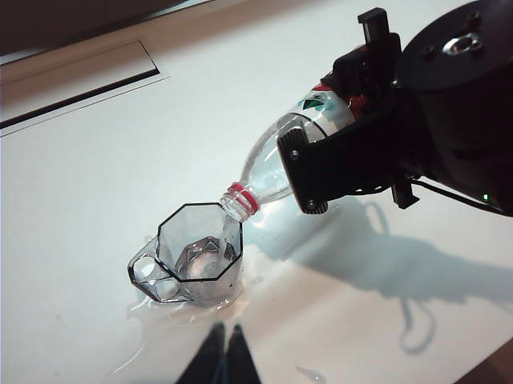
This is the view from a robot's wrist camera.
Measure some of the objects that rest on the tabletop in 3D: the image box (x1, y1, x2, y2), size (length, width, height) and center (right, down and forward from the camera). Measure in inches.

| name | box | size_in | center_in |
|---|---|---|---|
| clear plastic cup | [127, 203, 243, 305] | [3.9, 3.1, 4.1] | [-2.5, 2.8, 14.7] |

